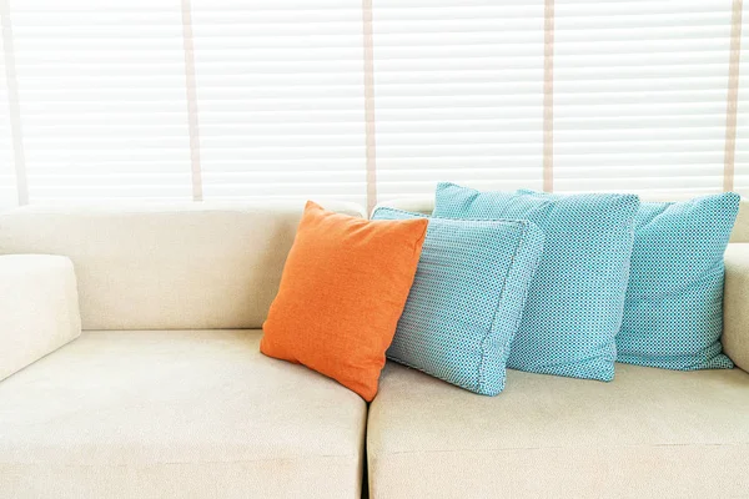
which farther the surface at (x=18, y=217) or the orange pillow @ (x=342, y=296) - the surface at (x=18, y=217)
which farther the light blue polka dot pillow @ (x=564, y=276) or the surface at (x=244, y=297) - the surface at (x=244, y=297)
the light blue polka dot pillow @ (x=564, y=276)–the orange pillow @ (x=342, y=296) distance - 0.53m
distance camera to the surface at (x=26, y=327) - 2.16m
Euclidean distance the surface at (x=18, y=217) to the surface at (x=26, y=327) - 0.49m
